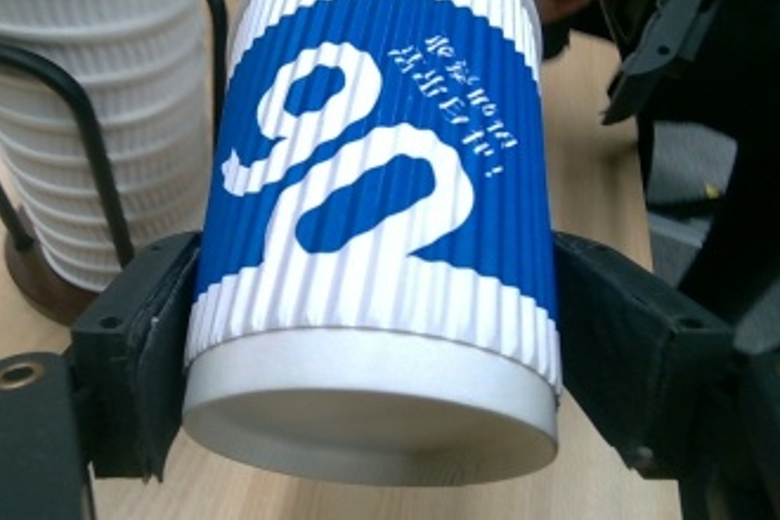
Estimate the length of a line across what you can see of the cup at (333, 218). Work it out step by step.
True size ≈ 5.0 cm
Edges: (206, 218), (549, 218)
Size in pixels = 549 - 206 = 343 px
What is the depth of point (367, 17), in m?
0.08
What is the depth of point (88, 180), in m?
0.18
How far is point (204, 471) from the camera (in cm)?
19.2
